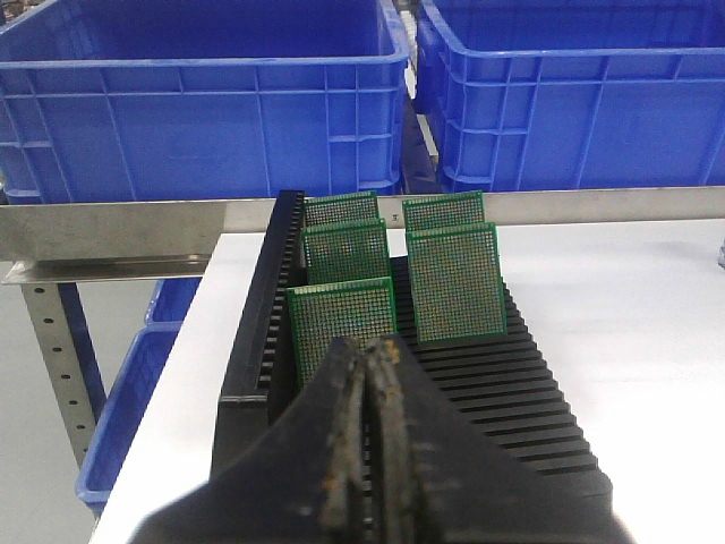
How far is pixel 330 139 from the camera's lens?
55.0cm

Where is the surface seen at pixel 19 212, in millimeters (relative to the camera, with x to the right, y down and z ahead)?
(-348, -35, 568)

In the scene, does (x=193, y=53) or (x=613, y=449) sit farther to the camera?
(x=193, y=53)

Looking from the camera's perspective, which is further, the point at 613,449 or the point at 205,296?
the point at 205,296

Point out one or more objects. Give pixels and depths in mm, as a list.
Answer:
- black slotted rack (532,384): 327 mm

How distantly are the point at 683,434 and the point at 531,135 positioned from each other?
0.321 metres

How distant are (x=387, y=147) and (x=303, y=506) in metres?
0.524

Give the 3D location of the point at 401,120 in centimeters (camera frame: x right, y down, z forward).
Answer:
(3.9, -12.9, 56.6)

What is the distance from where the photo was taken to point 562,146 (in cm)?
57.4

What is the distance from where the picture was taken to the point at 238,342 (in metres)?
0.264

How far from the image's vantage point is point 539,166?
1.921 feet

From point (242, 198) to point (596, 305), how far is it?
0.356 metres

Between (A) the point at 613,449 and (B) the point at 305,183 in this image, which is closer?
(A) the point at 613,449

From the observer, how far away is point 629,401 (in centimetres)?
36.1

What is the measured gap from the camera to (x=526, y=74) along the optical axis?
525 mm

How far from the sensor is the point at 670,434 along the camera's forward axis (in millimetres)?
336

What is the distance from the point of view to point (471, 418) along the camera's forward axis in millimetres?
304

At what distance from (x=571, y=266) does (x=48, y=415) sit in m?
1.281
